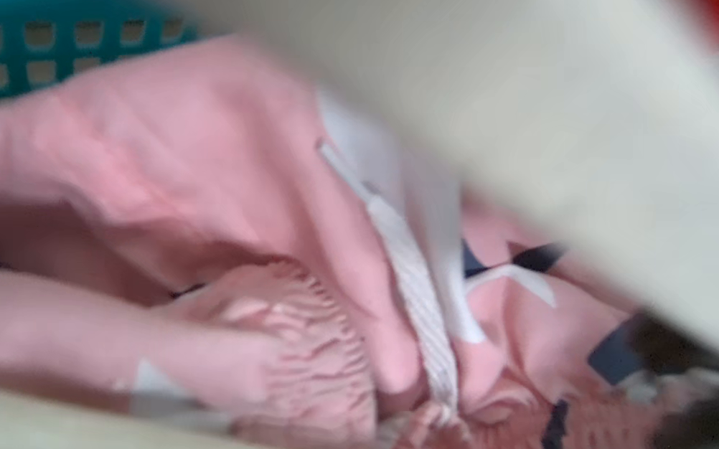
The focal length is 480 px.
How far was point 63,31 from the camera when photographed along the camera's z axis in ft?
0.345

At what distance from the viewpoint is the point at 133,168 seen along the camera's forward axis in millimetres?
85

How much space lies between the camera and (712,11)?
373 millimetres

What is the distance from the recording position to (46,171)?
8.4 centimetres

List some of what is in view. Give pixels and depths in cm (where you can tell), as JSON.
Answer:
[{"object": "hanger bar", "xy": [64, 434]}, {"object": "shorts", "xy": [138, 171], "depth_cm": 8.6}]

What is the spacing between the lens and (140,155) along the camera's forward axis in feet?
0.280
